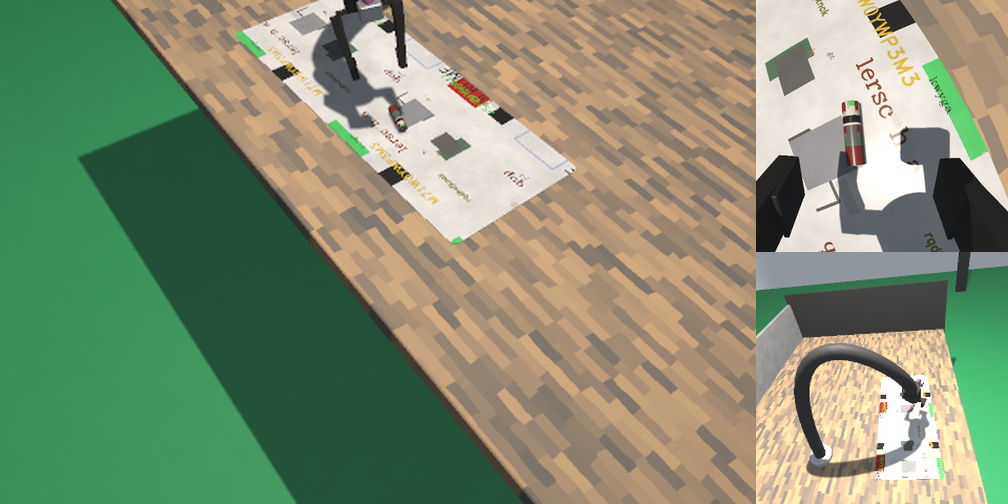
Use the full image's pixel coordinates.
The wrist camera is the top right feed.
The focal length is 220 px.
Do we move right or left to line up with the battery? Left
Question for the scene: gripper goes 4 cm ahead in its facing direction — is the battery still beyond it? Yes
